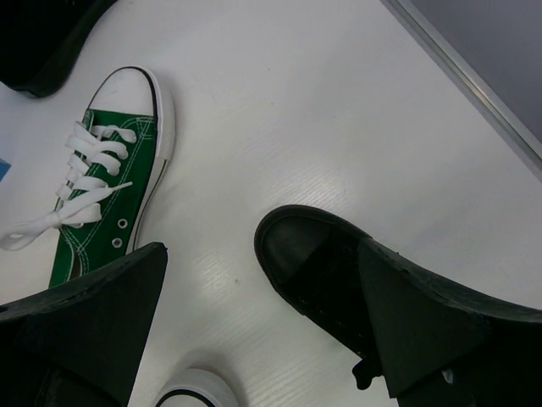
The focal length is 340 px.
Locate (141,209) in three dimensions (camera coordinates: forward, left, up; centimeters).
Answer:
(31.2, 12.3, -0.4)

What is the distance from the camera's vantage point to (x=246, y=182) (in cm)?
33.0

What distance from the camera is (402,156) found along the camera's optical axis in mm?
321

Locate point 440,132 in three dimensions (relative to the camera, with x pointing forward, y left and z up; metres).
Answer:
(0.322, -0.163, 0.071)

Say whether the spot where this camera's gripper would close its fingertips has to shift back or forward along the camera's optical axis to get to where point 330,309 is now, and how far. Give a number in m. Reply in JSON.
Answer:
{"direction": "forward", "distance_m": 0.111}

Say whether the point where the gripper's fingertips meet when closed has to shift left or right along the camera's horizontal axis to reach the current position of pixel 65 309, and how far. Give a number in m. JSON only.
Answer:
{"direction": "left", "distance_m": 0.043}

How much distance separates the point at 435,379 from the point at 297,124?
0.28 meters

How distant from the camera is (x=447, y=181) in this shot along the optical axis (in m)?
0.31

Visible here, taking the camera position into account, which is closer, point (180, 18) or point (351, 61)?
point (351, 61)

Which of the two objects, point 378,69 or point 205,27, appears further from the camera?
point 205,27

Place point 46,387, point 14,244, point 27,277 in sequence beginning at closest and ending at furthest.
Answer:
point 46,387
point 14,244
point 27,277

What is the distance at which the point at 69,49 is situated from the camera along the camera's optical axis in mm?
351

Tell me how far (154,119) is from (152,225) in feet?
0.33

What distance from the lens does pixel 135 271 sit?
117 mm

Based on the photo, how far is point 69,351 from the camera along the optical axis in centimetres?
7.9

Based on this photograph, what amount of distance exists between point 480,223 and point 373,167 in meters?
0.11

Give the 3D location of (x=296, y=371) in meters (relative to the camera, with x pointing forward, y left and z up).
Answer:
(0.297, -0.022, -0.148)

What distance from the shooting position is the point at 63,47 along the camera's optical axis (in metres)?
0.34

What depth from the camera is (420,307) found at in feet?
0.28

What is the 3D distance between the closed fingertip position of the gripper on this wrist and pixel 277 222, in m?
0.14

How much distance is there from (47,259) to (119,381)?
0.29 metres

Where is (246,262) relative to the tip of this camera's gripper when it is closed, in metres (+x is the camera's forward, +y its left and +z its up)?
(0.168, 0.019, -0.034)

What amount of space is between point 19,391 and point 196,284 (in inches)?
10.03

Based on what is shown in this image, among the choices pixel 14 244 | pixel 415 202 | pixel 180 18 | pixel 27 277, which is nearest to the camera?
pixel 14 244

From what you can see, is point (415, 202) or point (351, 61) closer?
point (415, 202)

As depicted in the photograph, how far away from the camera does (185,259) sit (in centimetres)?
32.3

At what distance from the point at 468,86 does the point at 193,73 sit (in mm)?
282
